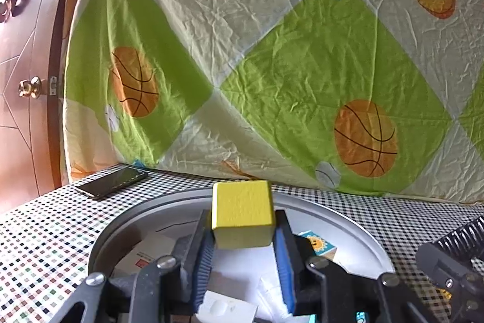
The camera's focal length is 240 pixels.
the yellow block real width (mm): 28
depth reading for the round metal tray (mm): 250
